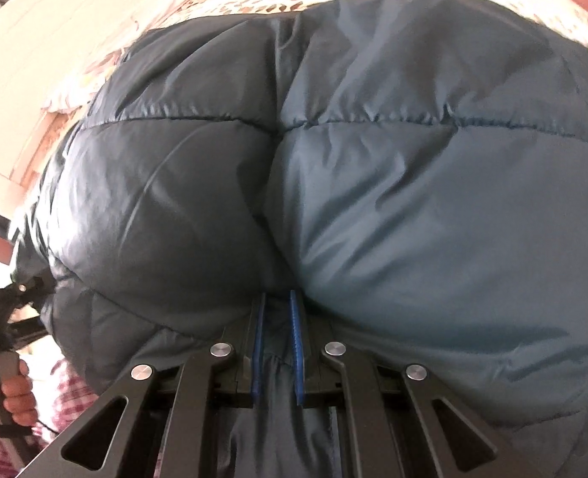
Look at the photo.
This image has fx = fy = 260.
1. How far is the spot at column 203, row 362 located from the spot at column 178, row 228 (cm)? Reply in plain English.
I'd say 6.8 cm.
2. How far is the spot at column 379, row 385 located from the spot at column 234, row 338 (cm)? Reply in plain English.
I'd say 5.3 cm.
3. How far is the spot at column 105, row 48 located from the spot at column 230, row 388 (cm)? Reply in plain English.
I'd say 91.8 cm.
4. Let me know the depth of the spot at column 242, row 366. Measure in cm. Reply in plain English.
7.7 cm, roughly.
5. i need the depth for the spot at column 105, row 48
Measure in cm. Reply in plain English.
Its depth is about 47.0 cm.
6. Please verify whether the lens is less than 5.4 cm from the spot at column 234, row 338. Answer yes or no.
no
